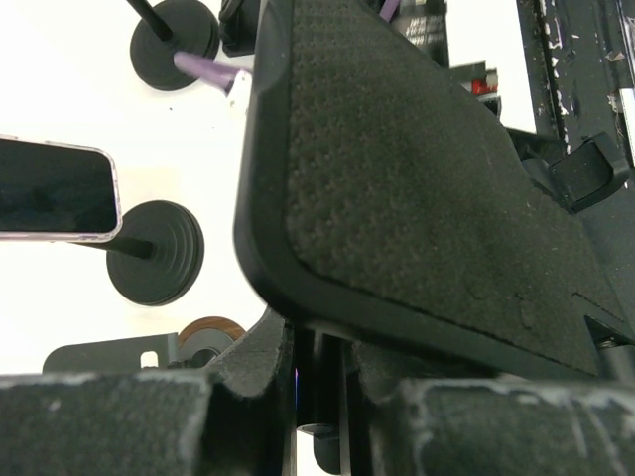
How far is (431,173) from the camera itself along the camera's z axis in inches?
2.71

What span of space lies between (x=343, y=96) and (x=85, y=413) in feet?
0.168

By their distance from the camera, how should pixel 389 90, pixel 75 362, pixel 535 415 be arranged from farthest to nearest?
pixel 75 362, pixel 389 90, pixel 535 415

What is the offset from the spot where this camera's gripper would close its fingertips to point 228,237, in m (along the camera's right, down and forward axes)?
(-0.092, -0.020, 0.294)

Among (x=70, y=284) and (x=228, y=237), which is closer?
(x=228, y=237)

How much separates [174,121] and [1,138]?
21.4 cm

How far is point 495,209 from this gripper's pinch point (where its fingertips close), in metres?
0.082

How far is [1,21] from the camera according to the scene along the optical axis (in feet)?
1.975

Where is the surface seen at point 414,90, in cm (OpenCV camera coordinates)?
(1.8, -2.7, 7.7)

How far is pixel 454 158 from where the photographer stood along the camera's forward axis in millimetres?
76

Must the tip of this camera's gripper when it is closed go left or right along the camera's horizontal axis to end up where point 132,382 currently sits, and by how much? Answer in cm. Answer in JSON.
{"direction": "left", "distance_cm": 1.7}

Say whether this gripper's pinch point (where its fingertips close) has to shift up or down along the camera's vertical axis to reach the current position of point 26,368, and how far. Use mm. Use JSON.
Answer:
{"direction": "down", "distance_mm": 128}

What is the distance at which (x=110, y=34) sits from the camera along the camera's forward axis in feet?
1.766

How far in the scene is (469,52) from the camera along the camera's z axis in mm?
404

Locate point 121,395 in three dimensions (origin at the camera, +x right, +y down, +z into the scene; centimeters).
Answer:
(-1.6, 1.3, 3.4)

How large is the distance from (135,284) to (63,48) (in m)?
0.345

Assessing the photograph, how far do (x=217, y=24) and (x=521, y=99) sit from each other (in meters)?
0.337

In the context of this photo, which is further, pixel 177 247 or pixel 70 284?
pixel 70 284

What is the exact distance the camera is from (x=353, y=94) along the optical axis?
0.216 ft

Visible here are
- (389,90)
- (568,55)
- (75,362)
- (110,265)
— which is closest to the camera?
(389,90)

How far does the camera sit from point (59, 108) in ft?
1.775

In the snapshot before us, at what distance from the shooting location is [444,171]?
2.82 inches

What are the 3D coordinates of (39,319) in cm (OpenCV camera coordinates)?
(-31.7, 9.3, 49.2)

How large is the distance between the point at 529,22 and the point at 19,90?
61.5 centimetres

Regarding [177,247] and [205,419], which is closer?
[205,419]

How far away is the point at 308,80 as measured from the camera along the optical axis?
0.200 ft

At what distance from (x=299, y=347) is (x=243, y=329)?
33.4 cm
